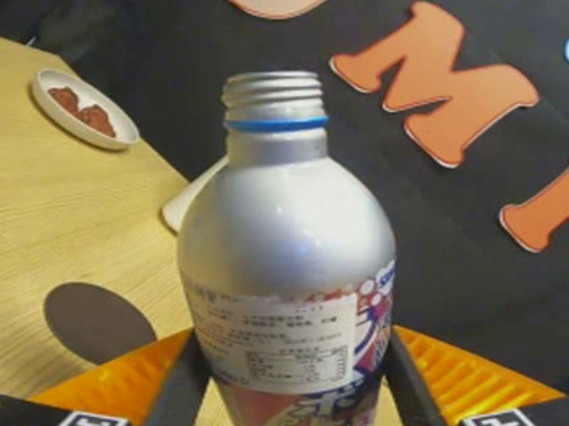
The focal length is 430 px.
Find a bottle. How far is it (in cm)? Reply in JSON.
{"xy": [287, 272], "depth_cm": 10.0}
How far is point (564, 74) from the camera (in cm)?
79.7
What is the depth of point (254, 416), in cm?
12.0
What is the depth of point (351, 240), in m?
0.105
